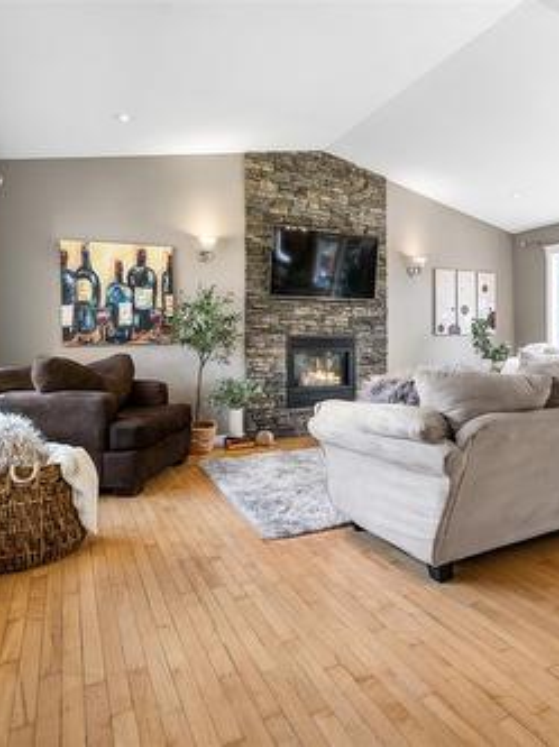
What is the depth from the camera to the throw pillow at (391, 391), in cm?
263.9
